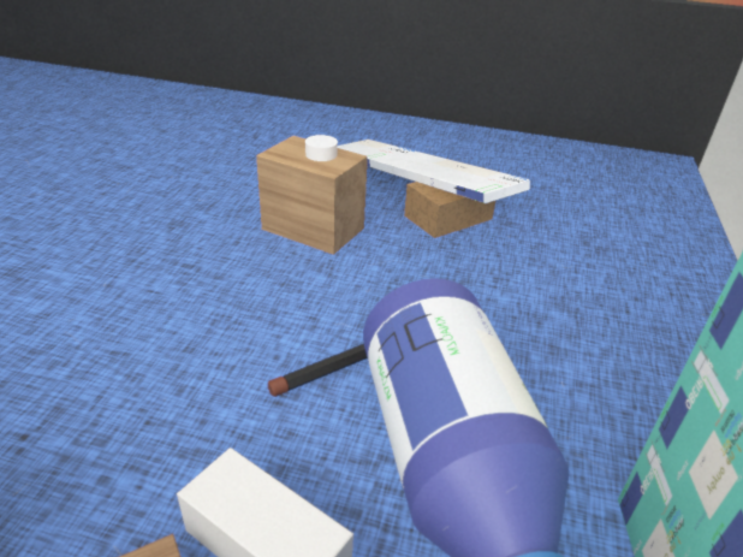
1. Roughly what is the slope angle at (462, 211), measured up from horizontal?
roughly 90°
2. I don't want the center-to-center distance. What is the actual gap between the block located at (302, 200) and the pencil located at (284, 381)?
roughly 0.097m
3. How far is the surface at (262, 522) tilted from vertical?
roughly 90°
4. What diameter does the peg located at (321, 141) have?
roughly 0.021m
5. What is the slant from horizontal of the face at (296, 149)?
roughly 0°
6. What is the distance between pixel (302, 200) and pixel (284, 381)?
roughly 0.146m
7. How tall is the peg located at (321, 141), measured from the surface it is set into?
roughly 0.009m
